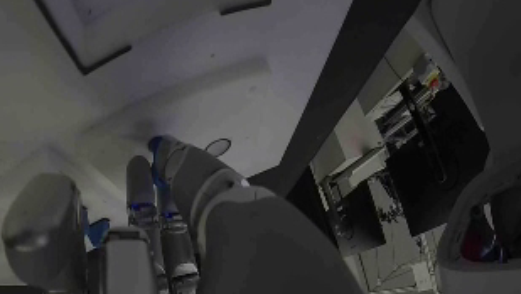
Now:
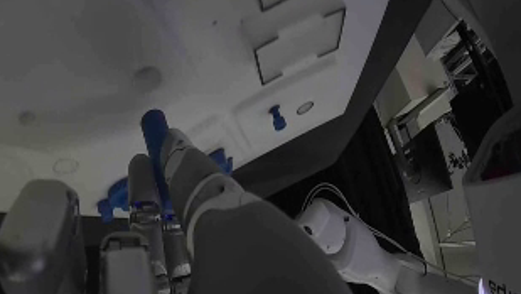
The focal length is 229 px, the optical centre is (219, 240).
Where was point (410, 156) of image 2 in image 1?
[343, 213]
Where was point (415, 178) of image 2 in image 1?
[348, 234]
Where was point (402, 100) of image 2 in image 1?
[337, 159]
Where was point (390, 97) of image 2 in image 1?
[326, 156]
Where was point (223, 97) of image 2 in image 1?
[40, 114]
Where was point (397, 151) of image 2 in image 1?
[329, 207]
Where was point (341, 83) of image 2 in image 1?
[276, 116]
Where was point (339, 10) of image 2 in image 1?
out of view
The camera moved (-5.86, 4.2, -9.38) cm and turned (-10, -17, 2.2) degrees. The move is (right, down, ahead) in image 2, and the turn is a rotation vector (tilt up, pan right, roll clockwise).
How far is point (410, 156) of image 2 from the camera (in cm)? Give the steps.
In image 1: (343, 213)
Lens distortion: too large to triangulate
Depth by eye ≈ 122.1 cm
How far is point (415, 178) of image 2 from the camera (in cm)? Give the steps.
In image 1: (348, 234)
Lens distortion: too large to triangulate
Depth by eye ≈ 121.6 cm
